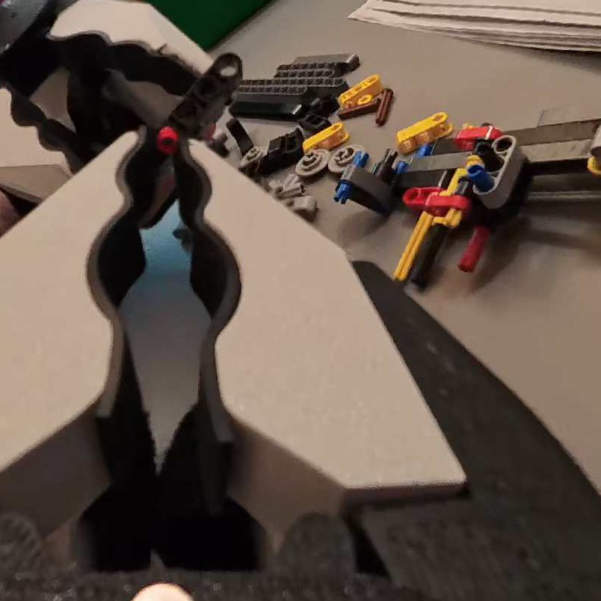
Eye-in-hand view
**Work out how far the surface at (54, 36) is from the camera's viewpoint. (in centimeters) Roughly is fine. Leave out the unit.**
20

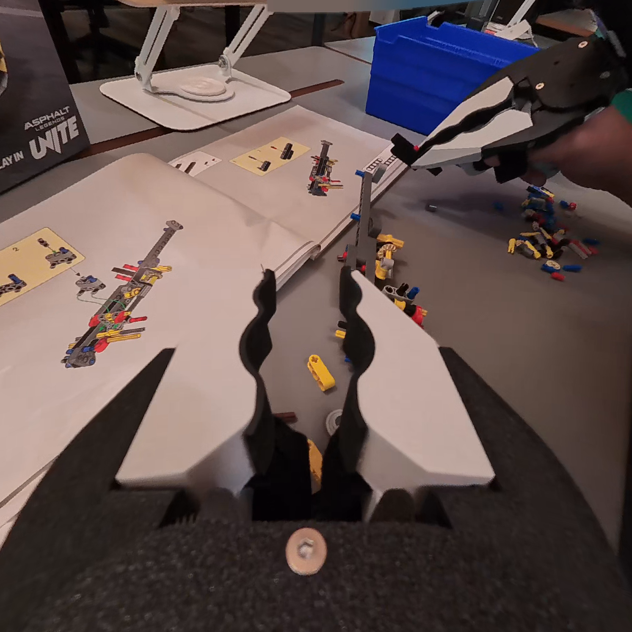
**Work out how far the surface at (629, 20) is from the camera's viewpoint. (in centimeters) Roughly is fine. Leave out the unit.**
23

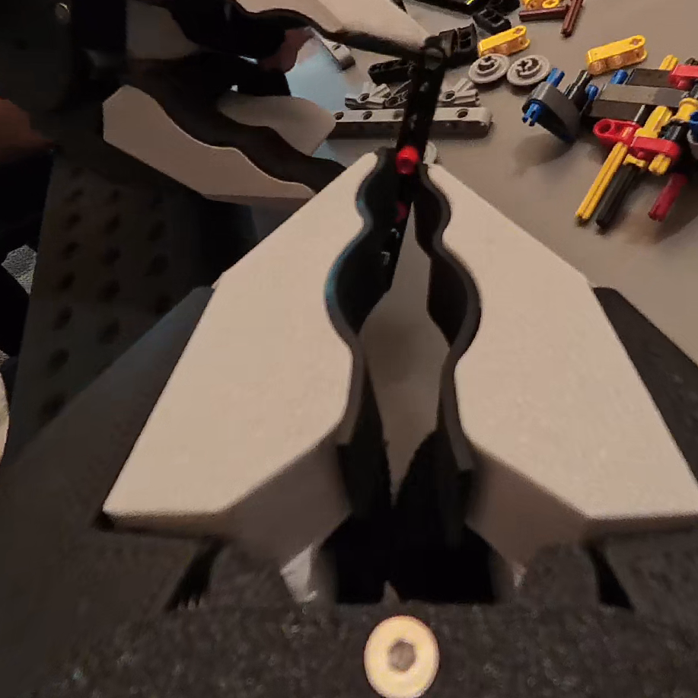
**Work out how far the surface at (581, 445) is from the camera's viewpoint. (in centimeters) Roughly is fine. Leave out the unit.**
7

